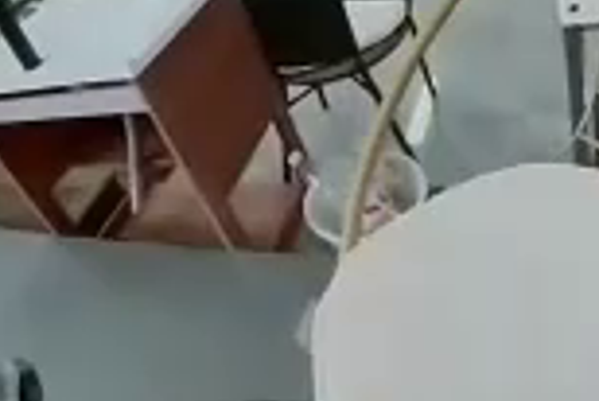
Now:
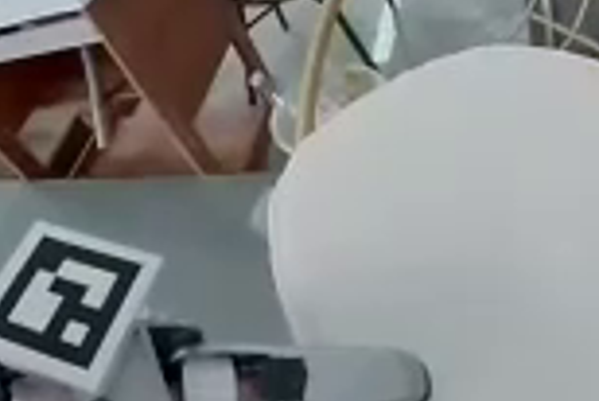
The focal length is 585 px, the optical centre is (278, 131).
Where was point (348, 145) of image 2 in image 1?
[393, 262]
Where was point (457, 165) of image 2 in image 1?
[500, 283]
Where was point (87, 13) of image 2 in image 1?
[136, 83]
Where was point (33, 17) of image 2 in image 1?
[82, 80]
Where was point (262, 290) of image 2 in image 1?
[284, 373]
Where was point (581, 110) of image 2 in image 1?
out of view
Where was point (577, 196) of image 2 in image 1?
out of view
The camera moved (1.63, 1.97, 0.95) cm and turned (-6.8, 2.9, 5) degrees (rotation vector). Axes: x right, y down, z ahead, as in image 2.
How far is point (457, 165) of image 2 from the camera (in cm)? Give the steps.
Same point in image 1: (500, 283)
Lens distortion: too large to triangulate
Depth by eye ~ 34.8 cm
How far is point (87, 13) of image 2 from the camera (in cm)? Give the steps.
Same point in image 1: (136, 83)
Lens distortion: too large to triangulate
Depth by eye ~ 85.0 cm
